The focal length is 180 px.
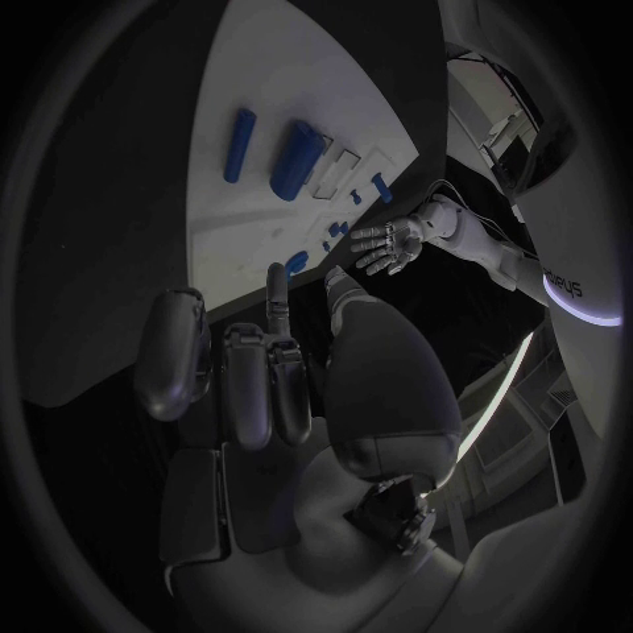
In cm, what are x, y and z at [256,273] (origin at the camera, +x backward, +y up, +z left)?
(-33.5, 6.6, 10.8)

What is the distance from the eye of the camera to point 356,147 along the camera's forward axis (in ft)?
0.605

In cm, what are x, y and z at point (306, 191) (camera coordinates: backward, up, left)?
(-21.8, 13.4, 0.7)

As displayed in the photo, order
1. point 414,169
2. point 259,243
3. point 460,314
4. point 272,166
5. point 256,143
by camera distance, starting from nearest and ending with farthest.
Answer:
1. point 256,143
2. point 272,166
3. point 259,243
4. point 414,169
5. point 460,314

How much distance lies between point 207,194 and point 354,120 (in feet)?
0.530

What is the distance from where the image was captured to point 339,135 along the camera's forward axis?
156mm

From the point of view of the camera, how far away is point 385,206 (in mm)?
439

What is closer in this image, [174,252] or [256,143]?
[256,143]

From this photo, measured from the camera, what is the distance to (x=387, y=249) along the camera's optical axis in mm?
430

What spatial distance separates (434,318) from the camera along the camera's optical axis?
2.959 ft

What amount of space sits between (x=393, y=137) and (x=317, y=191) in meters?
0.138

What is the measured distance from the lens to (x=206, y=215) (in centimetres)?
14.6

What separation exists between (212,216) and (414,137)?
1.070ft

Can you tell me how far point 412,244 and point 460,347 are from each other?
1.026 metres

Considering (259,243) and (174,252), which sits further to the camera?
(259,243)

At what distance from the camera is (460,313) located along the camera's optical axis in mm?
924

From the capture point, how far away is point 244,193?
0.517 feet

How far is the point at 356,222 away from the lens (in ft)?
1.401

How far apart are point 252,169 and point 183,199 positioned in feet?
0.220

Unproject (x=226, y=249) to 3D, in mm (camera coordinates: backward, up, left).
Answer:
(-210, 69, 111)

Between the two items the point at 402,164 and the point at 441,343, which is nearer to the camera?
the point at 402,164

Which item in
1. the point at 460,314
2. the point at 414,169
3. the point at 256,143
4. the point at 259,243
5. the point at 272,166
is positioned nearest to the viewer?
the point at 256,143

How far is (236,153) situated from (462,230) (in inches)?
20.80
